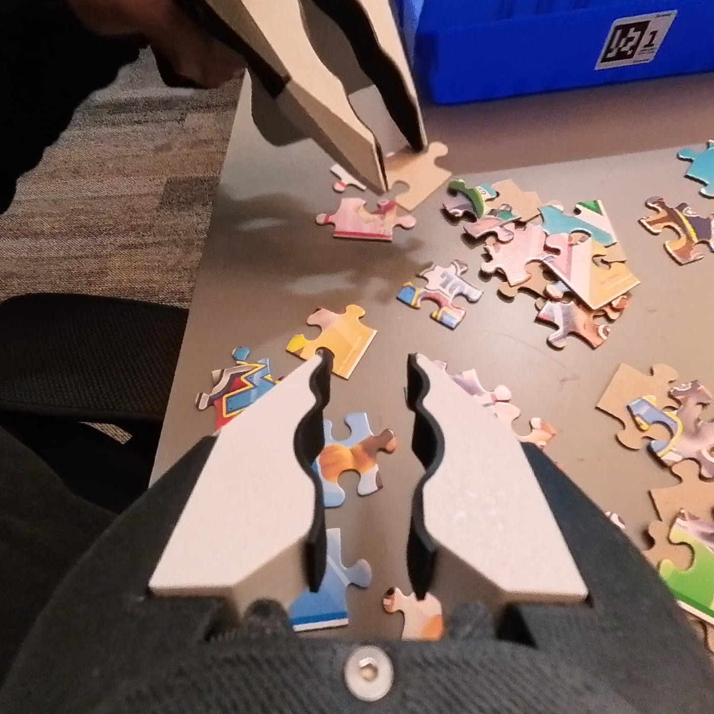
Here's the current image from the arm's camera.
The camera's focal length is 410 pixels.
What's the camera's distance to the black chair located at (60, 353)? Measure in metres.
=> 0.290 metres.
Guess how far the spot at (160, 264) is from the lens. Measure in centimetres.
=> 124.7 centimetres.
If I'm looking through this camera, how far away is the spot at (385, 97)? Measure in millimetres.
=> 220 millimetres.
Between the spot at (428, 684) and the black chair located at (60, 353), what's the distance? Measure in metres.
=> 0.327 metres.
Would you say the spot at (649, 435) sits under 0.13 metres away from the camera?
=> No.
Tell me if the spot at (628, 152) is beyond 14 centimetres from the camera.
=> Yes.
